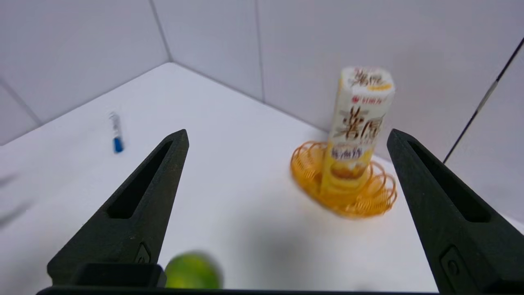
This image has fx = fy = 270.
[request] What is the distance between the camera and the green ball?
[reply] Roughly 34 cm.
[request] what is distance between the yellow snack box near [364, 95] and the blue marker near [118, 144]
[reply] Roughly 53 cm.
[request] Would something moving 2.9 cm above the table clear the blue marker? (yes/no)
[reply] Yes.
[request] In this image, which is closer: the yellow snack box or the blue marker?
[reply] The yellow snack box.
